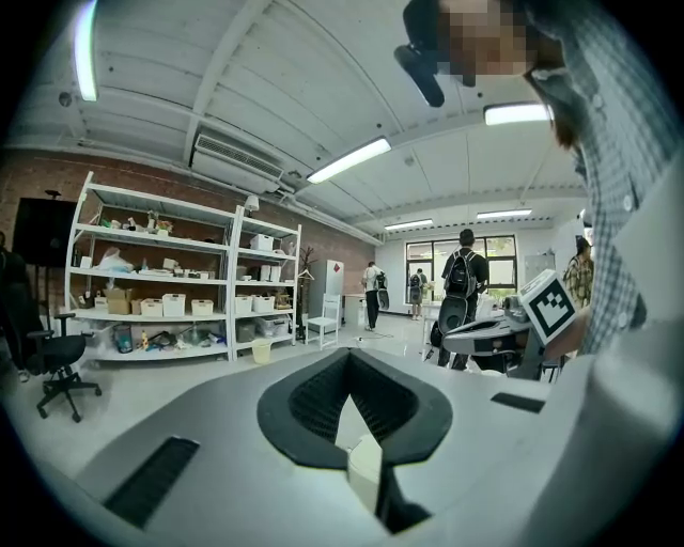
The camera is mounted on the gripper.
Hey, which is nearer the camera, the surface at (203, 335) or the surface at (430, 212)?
the surface at (203, 335)

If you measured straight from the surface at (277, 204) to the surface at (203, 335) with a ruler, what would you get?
approximately 2.48 meters

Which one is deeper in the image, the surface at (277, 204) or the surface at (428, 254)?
the surface at (428, 254)

